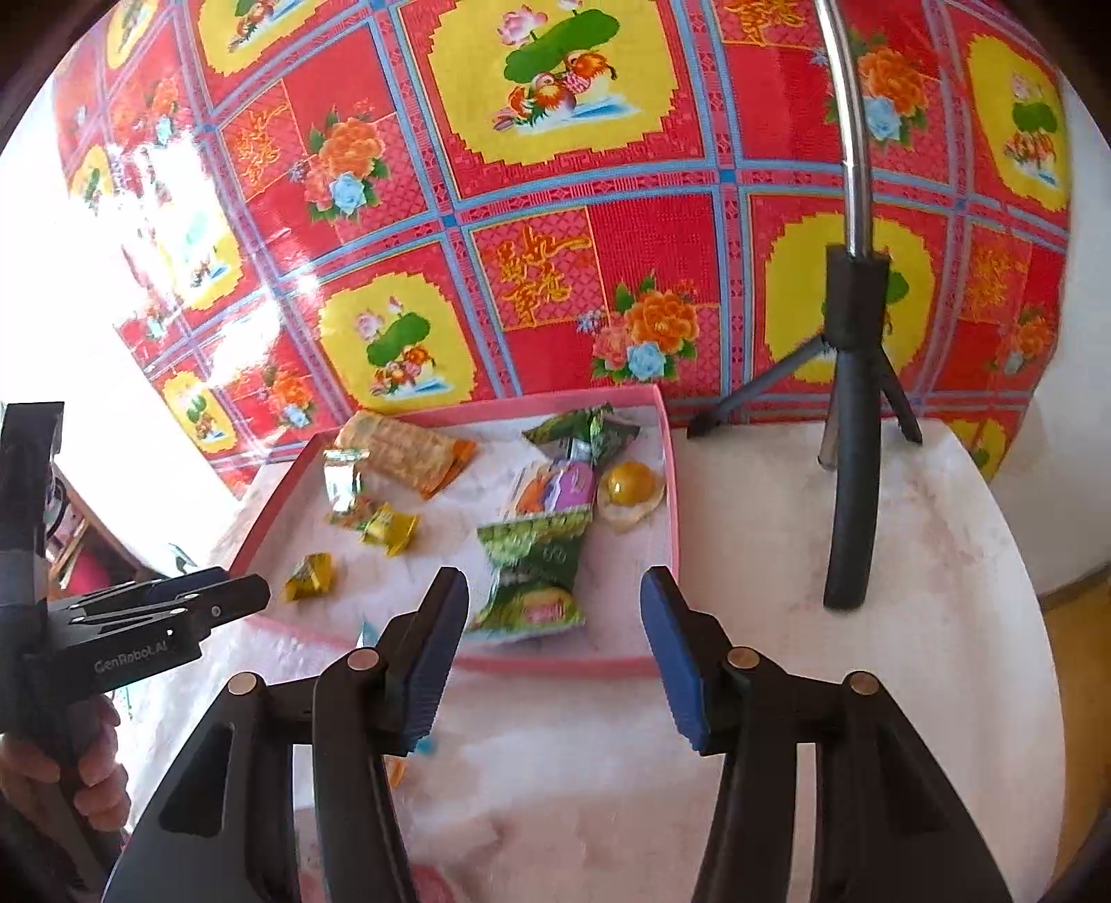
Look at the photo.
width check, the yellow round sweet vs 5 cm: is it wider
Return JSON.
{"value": false}

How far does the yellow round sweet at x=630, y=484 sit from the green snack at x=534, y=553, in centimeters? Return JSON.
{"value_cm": 7.1}

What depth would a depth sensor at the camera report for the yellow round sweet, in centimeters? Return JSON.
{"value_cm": 22.6}

